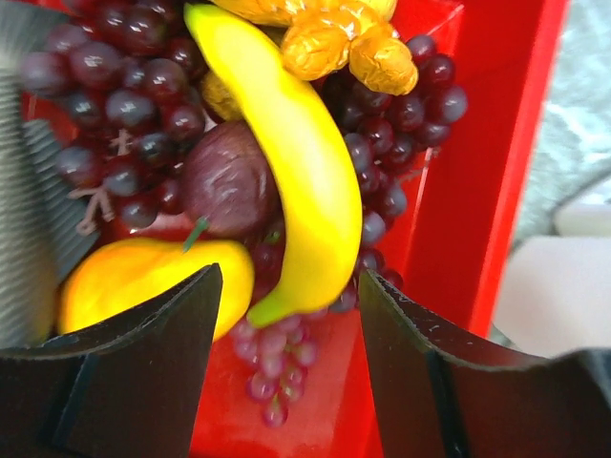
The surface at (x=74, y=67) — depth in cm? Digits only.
16.4
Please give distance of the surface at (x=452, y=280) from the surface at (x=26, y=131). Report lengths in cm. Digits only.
23.6
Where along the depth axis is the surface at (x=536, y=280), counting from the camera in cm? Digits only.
24.6
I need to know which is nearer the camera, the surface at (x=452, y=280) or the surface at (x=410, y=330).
surface at (x=410, y=330)
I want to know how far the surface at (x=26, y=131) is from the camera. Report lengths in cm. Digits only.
17.3
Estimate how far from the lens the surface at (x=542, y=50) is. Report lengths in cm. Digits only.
18.8
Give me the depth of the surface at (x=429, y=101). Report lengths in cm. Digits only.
20.3
